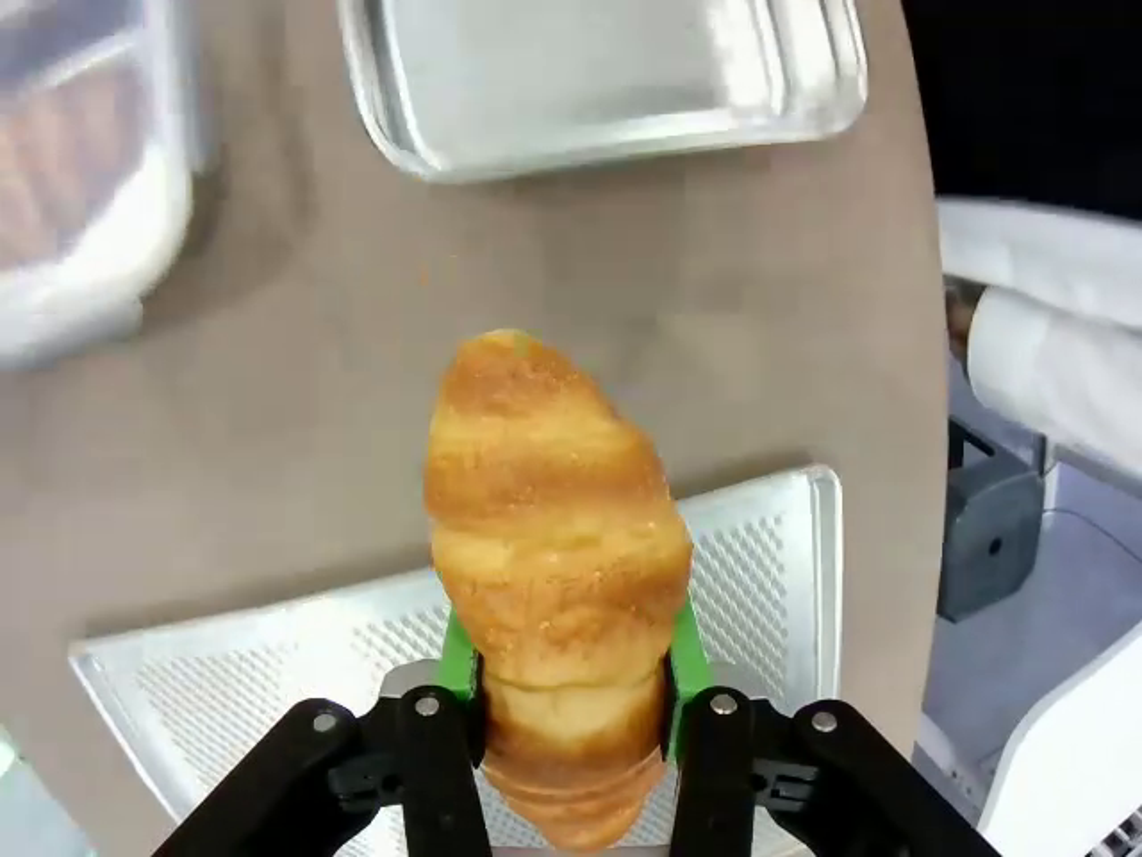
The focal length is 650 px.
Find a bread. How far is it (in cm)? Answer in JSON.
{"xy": [554, 516], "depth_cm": 11.0}
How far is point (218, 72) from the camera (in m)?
0.206
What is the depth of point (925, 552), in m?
0.341
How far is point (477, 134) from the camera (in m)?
0.232
